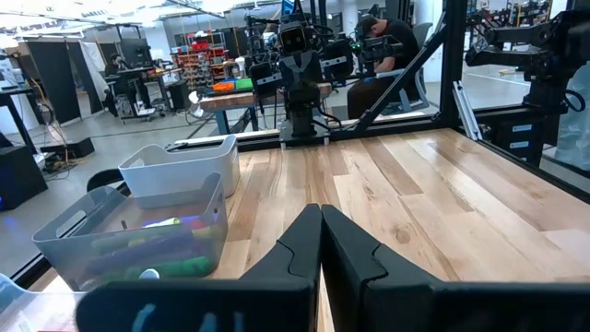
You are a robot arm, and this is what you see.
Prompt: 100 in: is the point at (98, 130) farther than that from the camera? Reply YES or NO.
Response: YES

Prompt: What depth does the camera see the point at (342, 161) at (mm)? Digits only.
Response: 618

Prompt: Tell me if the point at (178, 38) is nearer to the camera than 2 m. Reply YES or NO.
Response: NO

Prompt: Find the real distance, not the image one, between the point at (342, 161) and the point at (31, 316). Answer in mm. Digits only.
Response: 513

